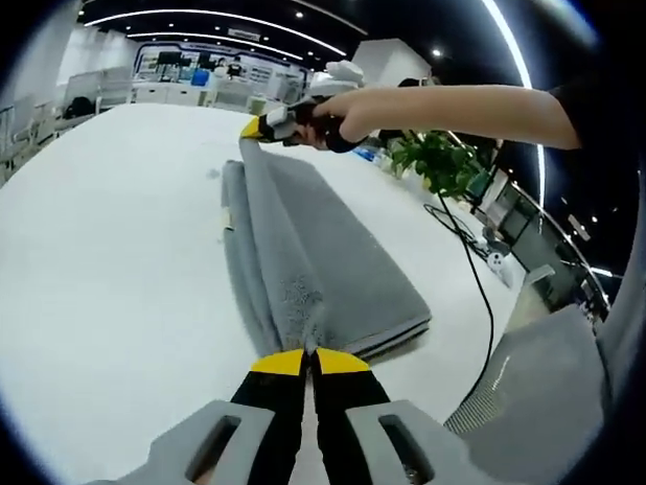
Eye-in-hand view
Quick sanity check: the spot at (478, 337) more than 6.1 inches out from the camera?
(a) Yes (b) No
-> a
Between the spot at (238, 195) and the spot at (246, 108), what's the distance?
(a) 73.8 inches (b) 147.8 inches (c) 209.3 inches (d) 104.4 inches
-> d
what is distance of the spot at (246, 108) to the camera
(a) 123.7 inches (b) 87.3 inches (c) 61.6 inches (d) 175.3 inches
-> b
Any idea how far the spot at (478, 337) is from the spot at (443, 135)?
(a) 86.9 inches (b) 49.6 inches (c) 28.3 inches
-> c
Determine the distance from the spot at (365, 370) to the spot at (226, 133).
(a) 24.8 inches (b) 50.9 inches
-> a
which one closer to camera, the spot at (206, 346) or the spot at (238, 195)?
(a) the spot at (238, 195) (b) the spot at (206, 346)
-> b
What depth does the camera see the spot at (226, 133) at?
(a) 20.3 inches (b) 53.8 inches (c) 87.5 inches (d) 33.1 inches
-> a
